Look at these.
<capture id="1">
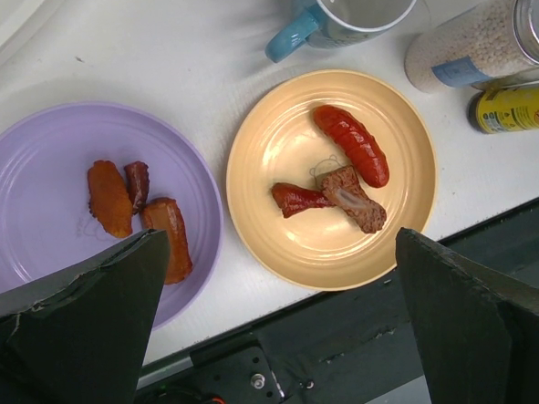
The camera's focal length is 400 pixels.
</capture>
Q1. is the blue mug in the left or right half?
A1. right

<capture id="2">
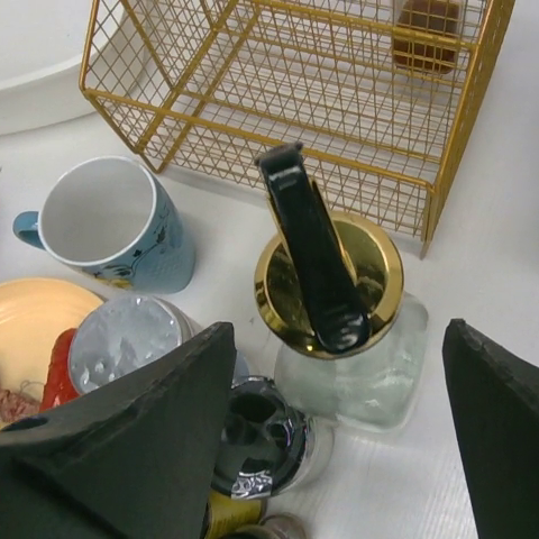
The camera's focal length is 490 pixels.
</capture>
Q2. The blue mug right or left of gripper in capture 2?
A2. left

